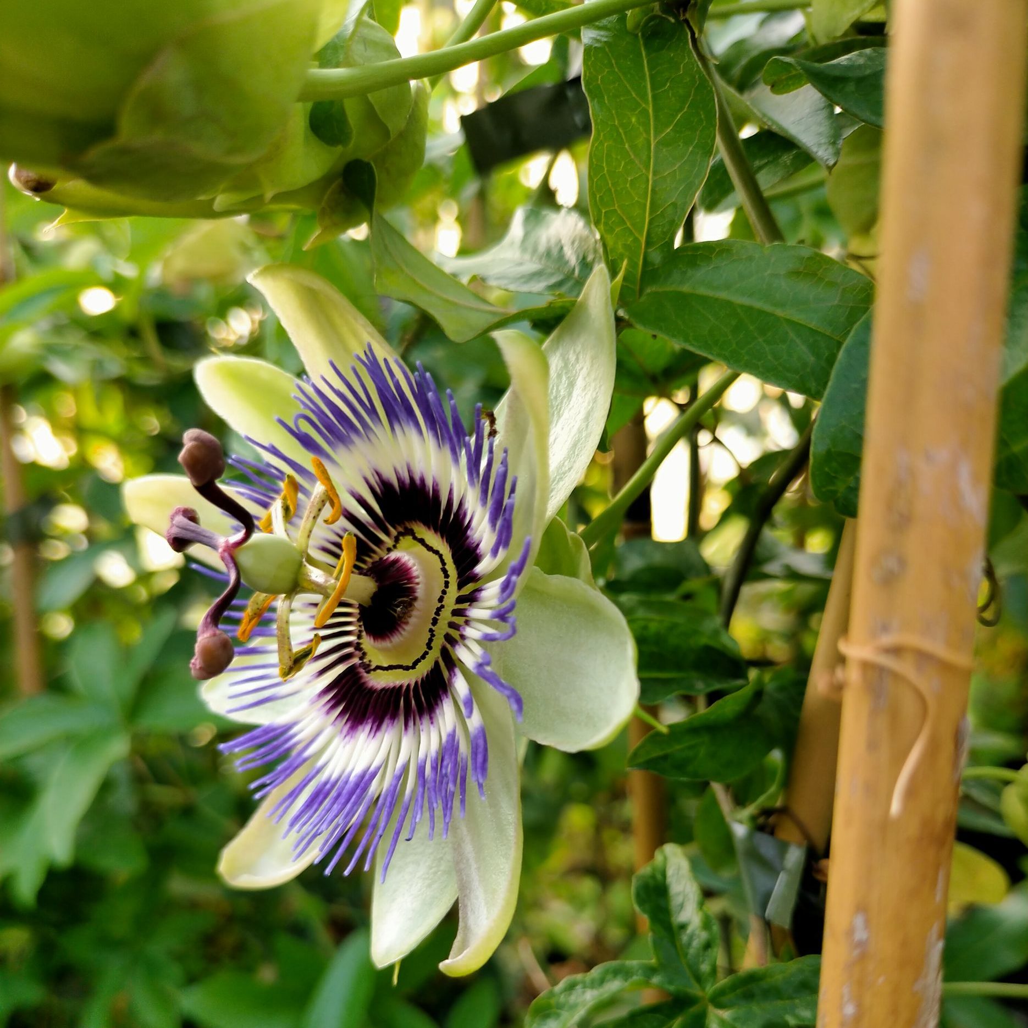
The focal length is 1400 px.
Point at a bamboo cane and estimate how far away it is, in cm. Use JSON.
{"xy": [821, 719], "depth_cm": 18.5}
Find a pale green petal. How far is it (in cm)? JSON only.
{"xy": [488, 845], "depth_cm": 18.5}
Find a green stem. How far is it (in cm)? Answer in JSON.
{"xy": [738, 161], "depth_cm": 18.6}
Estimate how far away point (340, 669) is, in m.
0.231
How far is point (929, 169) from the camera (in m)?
0.131
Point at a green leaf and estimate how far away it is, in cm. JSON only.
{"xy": [644, 138], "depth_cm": 18.0}
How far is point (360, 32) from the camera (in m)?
0.178
